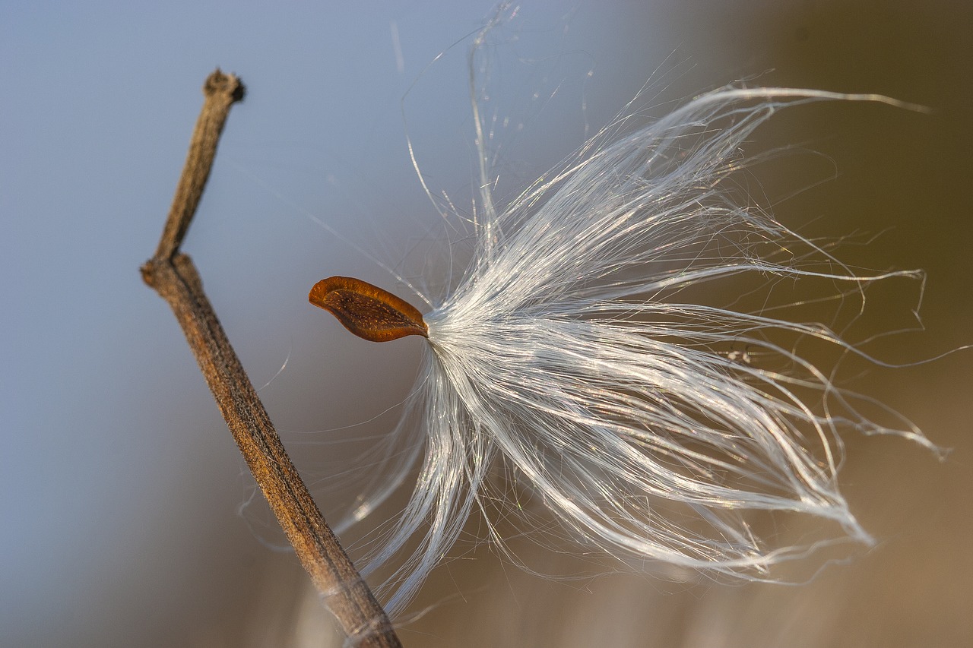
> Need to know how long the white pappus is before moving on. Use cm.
I'd guess 4.9 cm.
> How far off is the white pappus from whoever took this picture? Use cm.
5.5 cm or so.
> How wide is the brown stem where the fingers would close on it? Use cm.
My estimate is 0.2 cm.
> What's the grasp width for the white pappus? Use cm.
Maybe 3.2 cm.
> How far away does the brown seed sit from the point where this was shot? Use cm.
The brown seed sits about 4.4 cm away.
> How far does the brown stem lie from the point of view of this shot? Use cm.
The depth is 4.2 cm.
